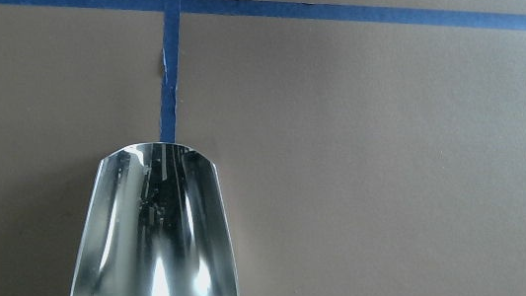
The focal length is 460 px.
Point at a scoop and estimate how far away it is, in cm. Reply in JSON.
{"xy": [155, 274], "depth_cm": 27.5}
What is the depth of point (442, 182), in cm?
31.0
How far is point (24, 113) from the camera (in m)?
0.296
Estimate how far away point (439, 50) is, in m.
0.306
